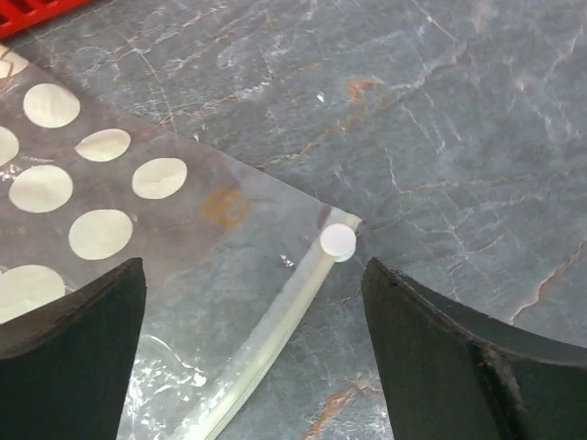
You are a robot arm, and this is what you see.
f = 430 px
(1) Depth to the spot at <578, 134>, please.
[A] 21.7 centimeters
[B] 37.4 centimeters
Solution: [A]
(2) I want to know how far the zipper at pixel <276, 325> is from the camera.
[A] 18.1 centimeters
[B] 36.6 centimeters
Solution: [A]
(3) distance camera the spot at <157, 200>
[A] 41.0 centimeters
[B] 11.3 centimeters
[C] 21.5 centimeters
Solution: [C]
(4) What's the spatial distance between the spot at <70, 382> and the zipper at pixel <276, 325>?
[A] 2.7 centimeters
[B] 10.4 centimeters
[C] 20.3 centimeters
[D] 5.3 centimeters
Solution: [B]
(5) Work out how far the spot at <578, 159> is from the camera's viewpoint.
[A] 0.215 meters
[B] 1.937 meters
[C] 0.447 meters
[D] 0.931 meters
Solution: [A]
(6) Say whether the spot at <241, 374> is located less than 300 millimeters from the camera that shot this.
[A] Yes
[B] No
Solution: [A]
